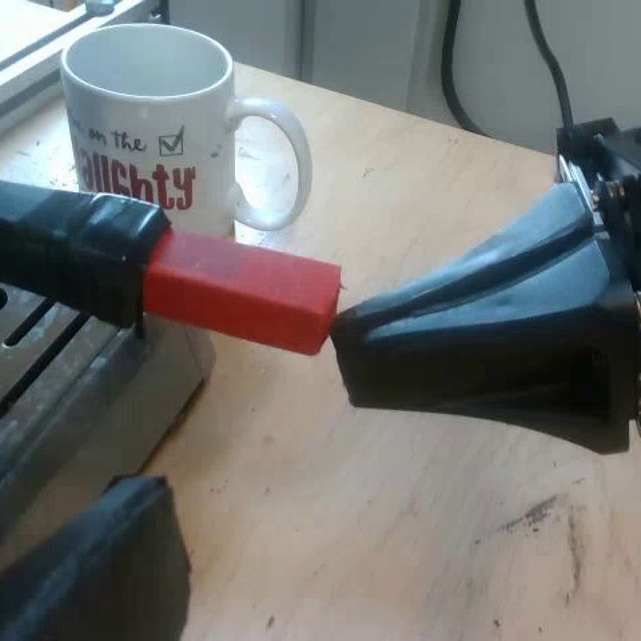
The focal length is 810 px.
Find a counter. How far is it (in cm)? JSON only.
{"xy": [506, 573], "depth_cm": 32.7}
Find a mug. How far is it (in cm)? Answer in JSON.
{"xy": [151, 126], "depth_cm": 37.9}
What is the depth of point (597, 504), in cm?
35.9
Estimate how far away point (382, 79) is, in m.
1.299
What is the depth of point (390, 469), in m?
0.356
